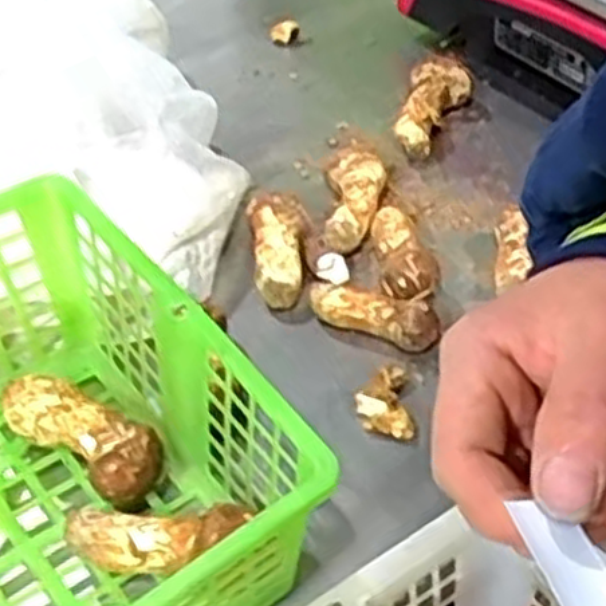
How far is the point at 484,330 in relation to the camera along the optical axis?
0.28 m

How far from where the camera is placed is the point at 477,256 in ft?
1.91

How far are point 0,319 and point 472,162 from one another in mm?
320

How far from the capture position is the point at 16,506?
0.47 meters

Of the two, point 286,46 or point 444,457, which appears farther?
point 286,46

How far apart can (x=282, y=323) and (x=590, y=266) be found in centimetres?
29.0

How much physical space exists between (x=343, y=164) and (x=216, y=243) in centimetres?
9.6

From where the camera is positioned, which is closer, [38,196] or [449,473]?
[449,473]

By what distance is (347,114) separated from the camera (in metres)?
0.72

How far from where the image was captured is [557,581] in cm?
22.8

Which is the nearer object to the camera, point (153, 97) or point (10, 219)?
point (10, 219)

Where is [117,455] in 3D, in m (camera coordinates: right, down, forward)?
(-0.083, 0.069, 0.444)

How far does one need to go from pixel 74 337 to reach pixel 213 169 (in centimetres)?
13.3

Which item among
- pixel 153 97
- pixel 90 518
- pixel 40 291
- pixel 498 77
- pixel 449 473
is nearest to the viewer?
pixel 449 473

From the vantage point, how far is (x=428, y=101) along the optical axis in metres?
0.66

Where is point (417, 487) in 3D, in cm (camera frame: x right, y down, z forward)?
(5.7, 9.2, 47.4)

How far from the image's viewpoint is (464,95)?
0.68m

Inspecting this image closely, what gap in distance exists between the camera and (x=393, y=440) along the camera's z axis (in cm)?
49.3

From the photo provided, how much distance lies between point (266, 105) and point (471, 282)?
22.7 centimetres

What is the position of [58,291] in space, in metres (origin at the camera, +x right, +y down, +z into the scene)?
(-0.119, -0.005, 0.500)

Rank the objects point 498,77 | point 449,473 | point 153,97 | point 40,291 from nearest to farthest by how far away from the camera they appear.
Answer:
point 449,473 < point 40,291 < point 153,97 < point 498,77

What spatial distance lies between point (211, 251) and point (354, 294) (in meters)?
0.09

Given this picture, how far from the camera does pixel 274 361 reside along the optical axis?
54.1cm
